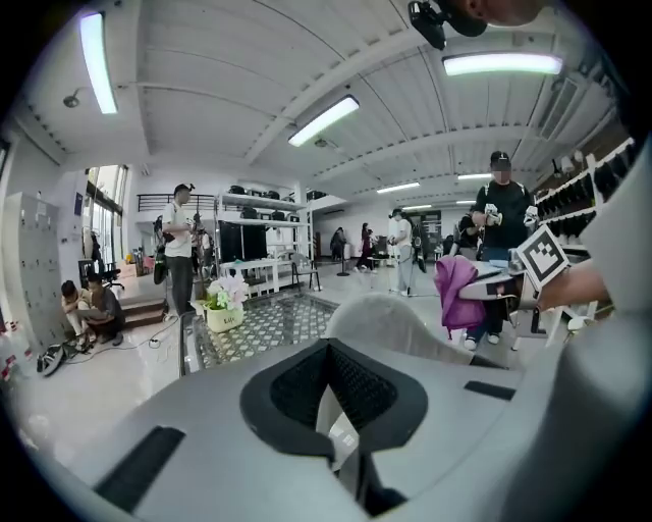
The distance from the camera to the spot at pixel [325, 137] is 7.5 feet.
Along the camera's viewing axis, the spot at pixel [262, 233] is 6.7 feet out.
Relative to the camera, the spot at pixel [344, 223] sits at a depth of 18.0 feet.
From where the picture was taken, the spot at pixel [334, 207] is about 18.4 feet away.
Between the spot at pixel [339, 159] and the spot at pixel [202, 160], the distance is 9.4 feet.
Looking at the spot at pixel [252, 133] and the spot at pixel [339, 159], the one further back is the spot at pixel [339, 159].
